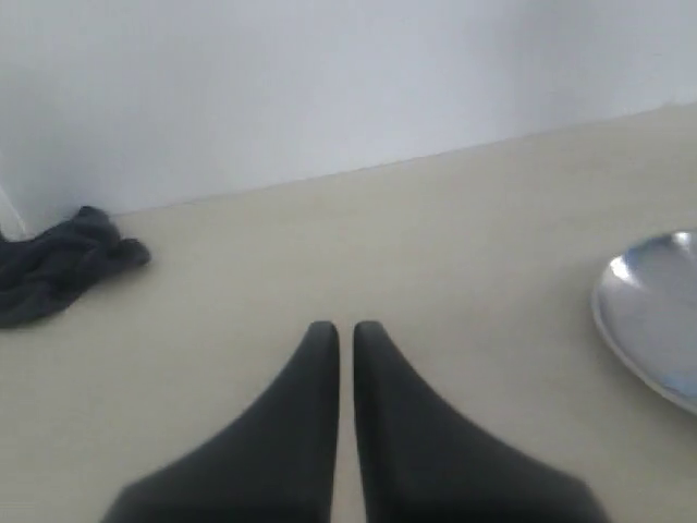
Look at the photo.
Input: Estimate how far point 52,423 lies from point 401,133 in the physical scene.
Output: 17.7 inches.
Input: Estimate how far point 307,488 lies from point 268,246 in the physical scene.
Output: 19.2 inches.
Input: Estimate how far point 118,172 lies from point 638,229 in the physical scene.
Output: 21.7 inches.
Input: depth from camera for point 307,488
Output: 2.2 inches.
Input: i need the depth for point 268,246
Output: 21.1 inches.
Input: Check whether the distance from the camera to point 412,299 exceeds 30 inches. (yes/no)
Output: No.
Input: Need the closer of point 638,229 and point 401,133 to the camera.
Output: Point 638,229.
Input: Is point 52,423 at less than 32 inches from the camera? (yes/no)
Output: Yes.
